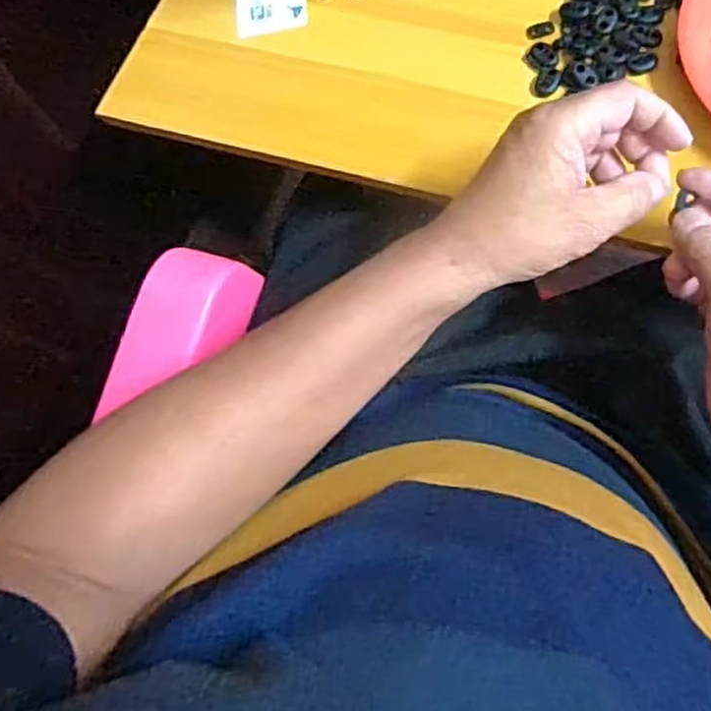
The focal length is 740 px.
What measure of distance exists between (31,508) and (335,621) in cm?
13.9

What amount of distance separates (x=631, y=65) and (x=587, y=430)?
23.6 cm

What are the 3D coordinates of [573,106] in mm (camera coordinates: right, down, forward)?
(102, -118, 322)

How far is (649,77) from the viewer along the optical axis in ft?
1.428

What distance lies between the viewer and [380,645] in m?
0.300

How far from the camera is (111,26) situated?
2.178 feet

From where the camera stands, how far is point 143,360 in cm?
48.2

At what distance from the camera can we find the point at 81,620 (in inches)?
14.07

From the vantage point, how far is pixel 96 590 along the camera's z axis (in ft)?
1.181

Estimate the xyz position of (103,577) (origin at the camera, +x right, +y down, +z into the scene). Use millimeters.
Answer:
(-95, 82, 359)

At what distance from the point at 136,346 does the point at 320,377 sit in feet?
0.555

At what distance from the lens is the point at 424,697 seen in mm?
282

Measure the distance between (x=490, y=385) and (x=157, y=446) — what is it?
19.6 cm

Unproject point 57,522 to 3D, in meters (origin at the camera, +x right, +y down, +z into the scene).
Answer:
(-0.113, 0.060, 0.357)

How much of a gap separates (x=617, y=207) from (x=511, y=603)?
6.88 inches

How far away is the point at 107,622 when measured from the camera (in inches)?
14.31

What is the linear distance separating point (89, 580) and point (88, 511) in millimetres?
27

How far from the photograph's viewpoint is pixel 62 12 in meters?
0.622
